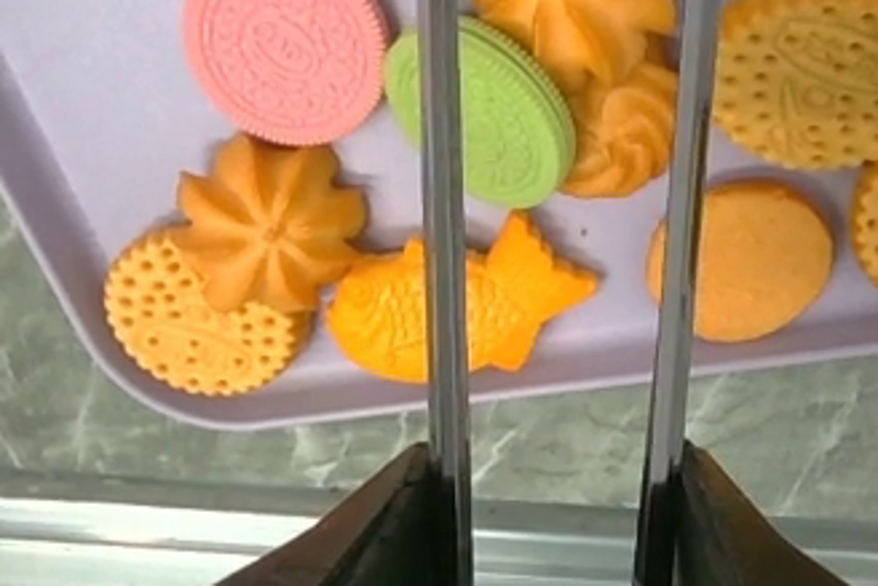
Measured against the star-shaped cookie at (271, 226), the green cookie at (507, 113) falls to the right in the image.
The green cookie at (507, 113) is placed, relative to the loose cookies at (828, 68), to the left in this shot.
The way the green cookie at (507, 113) must go, vertically in the frame, to land at the star-shaped cookie at (271, 226) is down.
Toward the star-shaped cookie at (271, 226), the loose cookies at (828, 68) must move in the image in this vertical direction: down.
